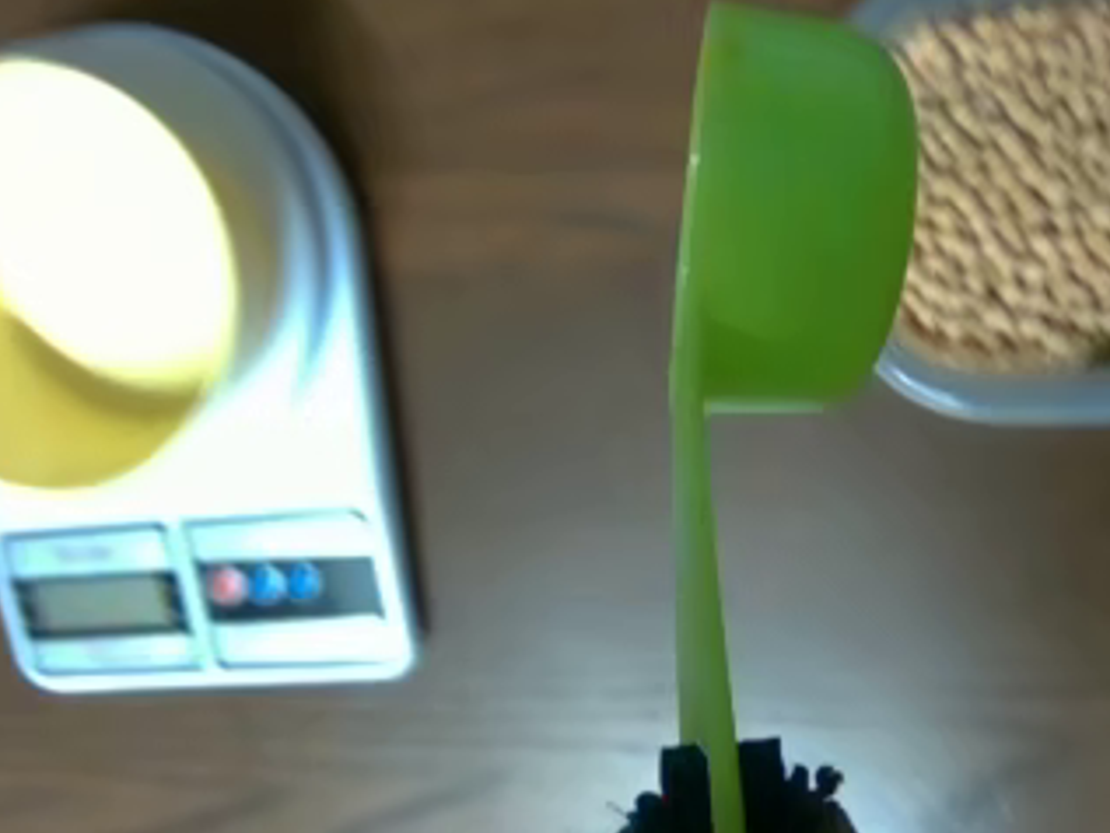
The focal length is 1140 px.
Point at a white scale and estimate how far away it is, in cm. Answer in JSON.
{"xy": [194, 575], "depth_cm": 39.3}
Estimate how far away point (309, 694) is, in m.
0.415
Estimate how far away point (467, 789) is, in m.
0.412
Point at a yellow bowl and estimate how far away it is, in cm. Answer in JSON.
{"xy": [54, 271], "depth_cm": 35.4}
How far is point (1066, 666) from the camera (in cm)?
37.2
